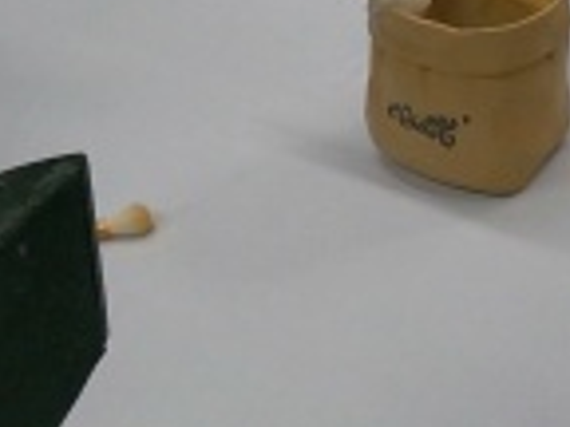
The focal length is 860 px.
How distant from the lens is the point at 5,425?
77mm

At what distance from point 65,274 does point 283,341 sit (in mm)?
219

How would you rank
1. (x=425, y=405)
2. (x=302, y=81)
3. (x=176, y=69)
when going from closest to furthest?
(x=425, y=405), (x=302, y=81), (x=176, y=69)

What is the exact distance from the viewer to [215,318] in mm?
317

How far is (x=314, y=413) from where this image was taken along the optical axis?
27.4cm

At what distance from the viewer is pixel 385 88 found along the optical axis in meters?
0.34

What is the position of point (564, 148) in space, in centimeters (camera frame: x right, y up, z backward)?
(11.8, 2.7, -35.0)

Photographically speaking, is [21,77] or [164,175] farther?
[21,77]

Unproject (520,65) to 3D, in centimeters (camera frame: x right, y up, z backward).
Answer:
(8.5, 5.3, -29.7)

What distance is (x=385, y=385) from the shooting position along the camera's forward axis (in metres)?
0.28

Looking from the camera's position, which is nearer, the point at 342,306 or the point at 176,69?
the point at 342,306

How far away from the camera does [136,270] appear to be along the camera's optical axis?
0.35m

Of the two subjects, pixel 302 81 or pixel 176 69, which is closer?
pixel 302 81

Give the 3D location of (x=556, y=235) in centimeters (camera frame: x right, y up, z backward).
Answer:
(10.1, -0.8, -31.1)

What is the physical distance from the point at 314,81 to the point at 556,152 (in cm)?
13.5

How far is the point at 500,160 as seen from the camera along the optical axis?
321 mm

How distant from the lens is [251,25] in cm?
49.2

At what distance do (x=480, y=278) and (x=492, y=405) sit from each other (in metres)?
0.05

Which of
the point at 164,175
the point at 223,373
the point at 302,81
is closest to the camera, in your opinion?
the point at 223,373

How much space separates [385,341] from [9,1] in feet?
1.32

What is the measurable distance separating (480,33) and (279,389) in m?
0.14

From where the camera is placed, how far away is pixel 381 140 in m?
0.35

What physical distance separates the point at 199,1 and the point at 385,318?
0.977 feet
